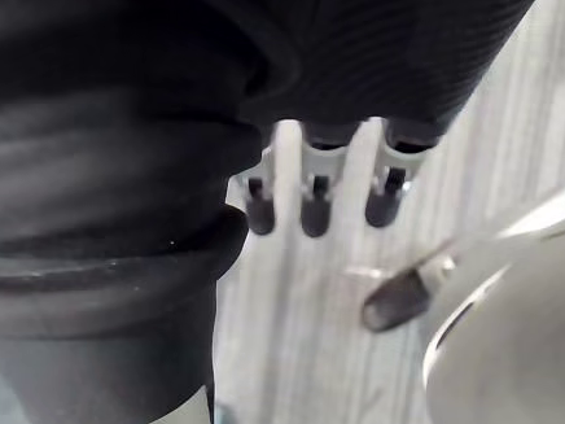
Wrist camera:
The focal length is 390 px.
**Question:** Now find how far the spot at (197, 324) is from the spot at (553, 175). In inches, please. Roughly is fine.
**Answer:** 24 in

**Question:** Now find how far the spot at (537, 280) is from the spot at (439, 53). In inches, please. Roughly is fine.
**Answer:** 4 in

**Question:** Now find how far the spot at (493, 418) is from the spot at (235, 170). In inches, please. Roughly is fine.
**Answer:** 5 in

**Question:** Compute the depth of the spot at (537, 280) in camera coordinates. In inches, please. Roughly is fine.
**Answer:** 5 in

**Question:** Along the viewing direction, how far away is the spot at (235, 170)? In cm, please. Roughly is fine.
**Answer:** 6 cm

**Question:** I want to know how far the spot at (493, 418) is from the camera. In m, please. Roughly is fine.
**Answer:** 0.12 m

